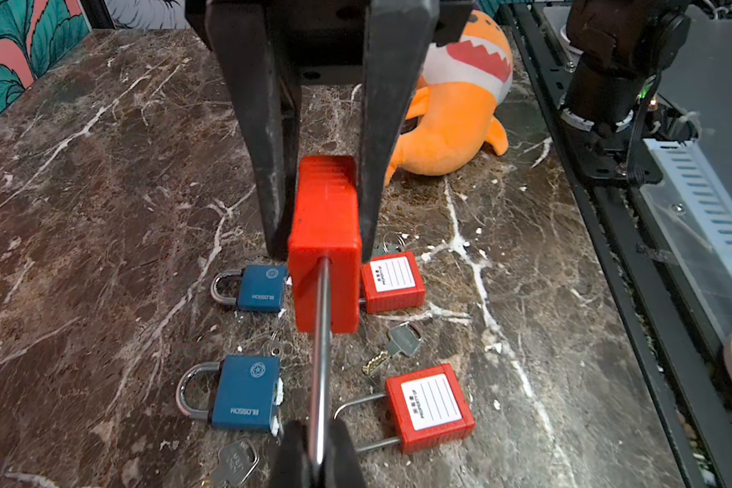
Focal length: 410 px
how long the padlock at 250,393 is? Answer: 7.6 cm
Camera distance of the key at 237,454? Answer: 26.3 cm
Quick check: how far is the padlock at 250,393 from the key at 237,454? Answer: 3.4 cm
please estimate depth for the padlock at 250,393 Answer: 27.5 cm
